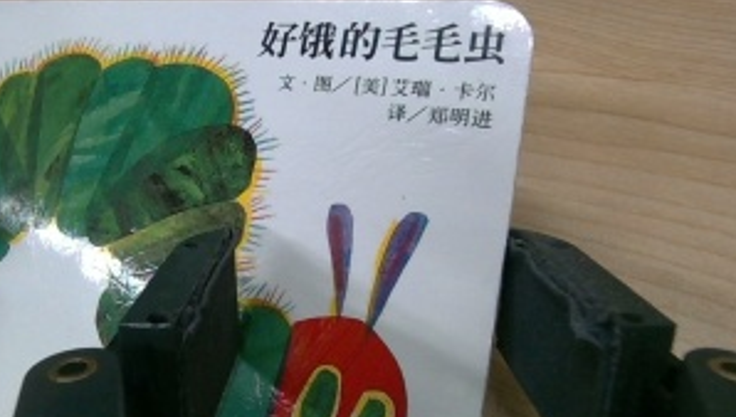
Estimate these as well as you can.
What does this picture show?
A white children's book with a green and red caterpillar on its cover sits between two black gripper fingers above a light wooden surface.
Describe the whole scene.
A Chinese edition of a picture book, titled 好饿的毛毛虫, is seen up close with its white cover facing the camera. The cover shows a caterpillar with a green body, a red head and purple antennae. Two black gripper fingers reach in from the bottom of the view, and a light wood-grain surface is visible to the right of the book.
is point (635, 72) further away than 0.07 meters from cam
yep
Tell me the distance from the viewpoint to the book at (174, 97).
0.10 meters
